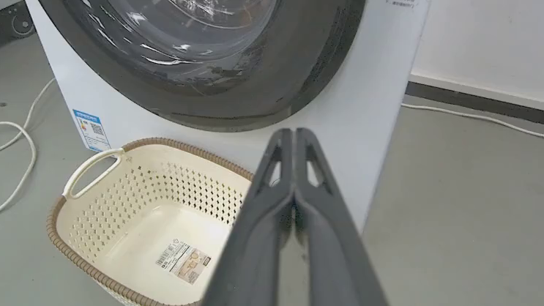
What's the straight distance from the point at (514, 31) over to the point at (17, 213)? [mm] 1164 mm
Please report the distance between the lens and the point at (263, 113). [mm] 475 mm
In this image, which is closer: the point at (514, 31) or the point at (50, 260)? the point at (50, 260)
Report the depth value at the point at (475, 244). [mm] 682 mm
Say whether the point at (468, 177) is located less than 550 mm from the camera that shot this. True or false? false
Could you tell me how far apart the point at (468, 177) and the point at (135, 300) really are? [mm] 711 mm
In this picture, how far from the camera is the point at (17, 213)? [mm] 727 mm
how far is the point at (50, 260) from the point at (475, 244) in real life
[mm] 774 mm
